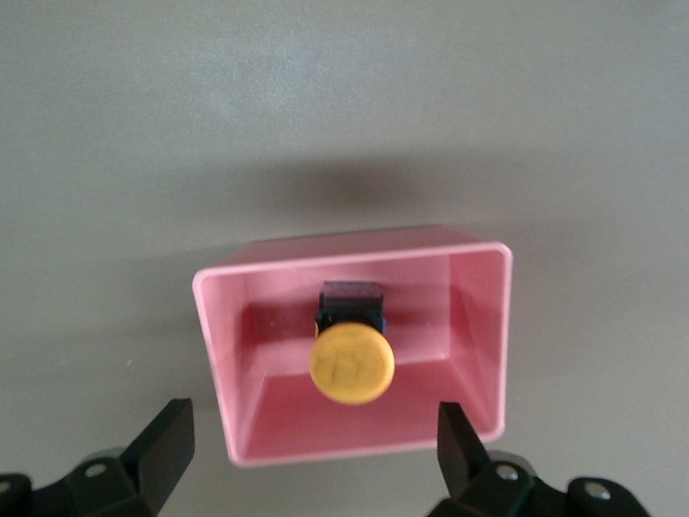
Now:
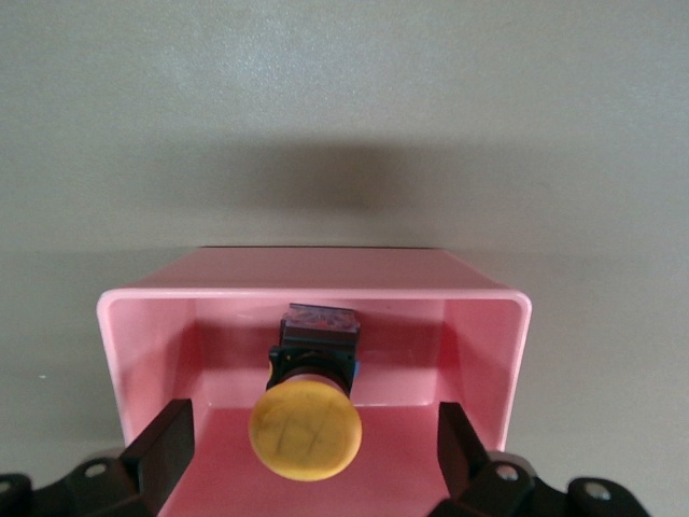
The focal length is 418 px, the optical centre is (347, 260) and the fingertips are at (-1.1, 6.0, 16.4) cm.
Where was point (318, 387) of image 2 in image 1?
[358, 328]
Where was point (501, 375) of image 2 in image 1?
[496, 314]
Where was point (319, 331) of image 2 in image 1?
[351, 298]
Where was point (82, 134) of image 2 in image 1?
[152, 162]
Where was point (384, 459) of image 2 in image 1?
[413, 401]
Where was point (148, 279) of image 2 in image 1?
[222, 262]
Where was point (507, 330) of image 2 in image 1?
[496, 277]
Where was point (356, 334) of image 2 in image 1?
[381, 298]
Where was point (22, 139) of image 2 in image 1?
[107, 171]
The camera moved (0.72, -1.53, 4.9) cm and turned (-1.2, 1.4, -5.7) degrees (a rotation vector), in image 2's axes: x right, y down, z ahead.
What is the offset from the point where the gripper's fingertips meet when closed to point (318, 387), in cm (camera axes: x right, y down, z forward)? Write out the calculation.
Same point in image 1: (358, 328)
Lens distortion: small
Without the rotation = (358, 328) rotated by (1.2, -1.4, 5.7) degrees = (341, 319)
Shift in y = 319 - 387 = -68 px
Pixels from centre = 319 - 260 = 59 px
Depth = (focal length · move down - pixels from centre · move ahead) / shift = (418 · (-1.53) - 59 · 4.9) / (-68) = (-639.54 - 289.1) / (-68) = -928.64 / (-68) = 13.7 cm
Right of the camera = (x - centre x) · depth / focal length = (318 - 347) · 13.7 / 418 = -1.0 cm
Down from the camera = (y - centre y) · depth / focal length = (387 - 260) · 13.7 / 418 = 4.2 cm
From the fingertips = (right, down, depth) - fingertips = (-1.0, 4.2, 13.7) - (-1.1, 6.0, 16.4) = (0.1, -1.8, -2.7) cm
Between the fingers? no
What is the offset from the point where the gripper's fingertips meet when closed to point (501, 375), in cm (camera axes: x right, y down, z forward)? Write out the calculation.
Same point in image 1: (496, 314)
Lens distortion: small
Without the rotation = (496, 314) rotated by (1.2, -1.4, 5.7) degrees = (479, 319)
Shift in y = 319 - 375 = -56 px
Pixels from centre = 319 - 260 = 59 px
Depth = (focal length · move down - pixels from centre · move ahead) / shift = (418 · (-1.53) - 59 · 4.9) / (-56) = (-639.54 - 289.1) / (-56) = -928.64 / (-56) = 16.6 cm
Right of the camera = (x - centre x) · depth / focal length = (501 - 347) · 16.6 / 418 = 6.1 cm
Down from the camera = (y - centre y) · depth / focal length = (375 - 260) · 16.6 / 418 = 4.6 cm
From the fingertips = (right, down, depth) - fingertips = (6.1, 4.6, 16.6) - (-1.1, 6.0, 16.4) = (7.2, -1.4, 0.2) cm
Between the fingers? no
